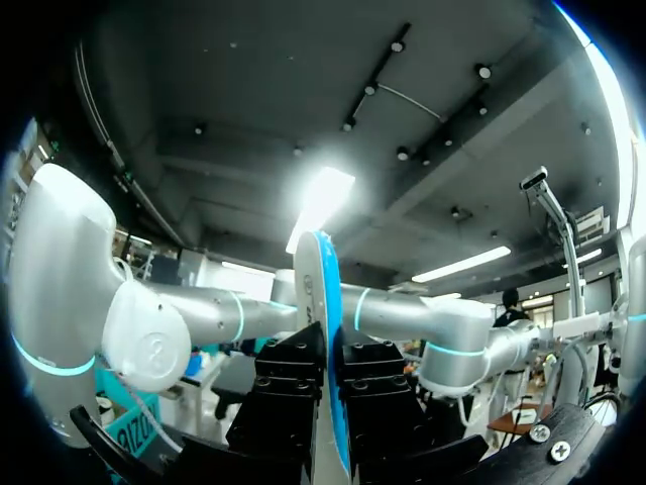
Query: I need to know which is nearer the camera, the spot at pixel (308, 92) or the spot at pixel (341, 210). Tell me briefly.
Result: The spot at pixel (308, 92) is nearer.
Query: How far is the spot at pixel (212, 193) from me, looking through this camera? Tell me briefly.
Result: It's roughly 2.92 meters from the lens.
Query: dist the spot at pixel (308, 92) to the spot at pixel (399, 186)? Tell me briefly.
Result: I'd say 1.37 meters.
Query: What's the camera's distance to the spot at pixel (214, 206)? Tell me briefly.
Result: The spot at pixel (214, 206) sits about 3.26 meters away.
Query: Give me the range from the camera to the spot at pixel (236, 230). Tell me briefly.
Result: 3.98 meters.
